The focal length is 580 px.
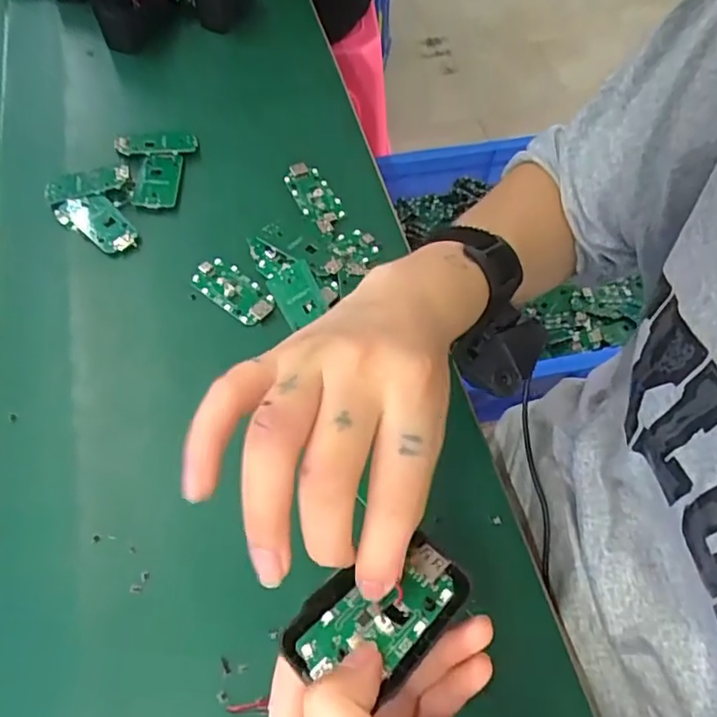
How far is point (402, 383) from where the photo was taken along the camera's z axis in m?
0.201

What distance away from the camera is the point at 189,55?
558mm

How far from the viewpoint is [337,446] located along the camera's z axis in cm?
18.7

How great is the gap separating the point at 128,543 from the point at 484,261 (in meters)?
0.250

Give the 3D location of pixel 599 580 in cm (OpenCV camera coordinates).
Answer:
(13.9, 12.9, 33.4)

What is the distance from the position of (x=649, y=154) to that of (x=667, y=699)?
28.1cm

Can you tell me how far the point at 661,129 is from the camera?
281 mm

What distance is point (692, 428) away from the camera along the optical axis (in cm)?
25.0

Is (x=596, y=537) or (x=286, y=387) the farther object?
(x=596, y=537)

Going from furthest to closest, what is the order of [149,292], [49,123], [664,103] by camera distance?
[49,123] > [149,292] > [664,103]

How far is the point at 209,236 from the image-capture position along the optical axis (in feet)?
1.423

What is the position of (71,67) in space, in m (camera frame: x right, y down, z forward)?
(-0.265, -0.268, 0.535)

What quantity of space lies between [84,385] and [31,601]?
0.126m

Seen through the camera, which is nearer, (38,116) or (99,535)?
(99,535)

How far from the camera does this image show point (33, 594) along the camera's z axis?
307mm

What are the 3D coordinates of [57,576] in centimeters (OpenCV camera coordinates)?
(-16.3, 11.8, 31.2)

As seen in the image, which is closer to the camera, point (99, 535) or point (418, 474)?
point (418, 474)

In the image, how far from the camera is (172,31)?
0.557 meters

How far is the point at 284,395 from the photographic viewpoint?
0.193 metres

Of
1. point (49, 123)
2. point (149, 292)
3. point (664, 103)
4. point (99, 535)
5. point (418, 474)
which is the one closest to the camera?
point (418, 474)

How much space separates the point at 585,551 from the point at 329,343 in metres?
0.232

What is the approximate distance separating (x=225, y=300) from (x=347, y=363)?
0.225 metres

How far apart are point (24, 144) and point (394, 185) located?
512 mm
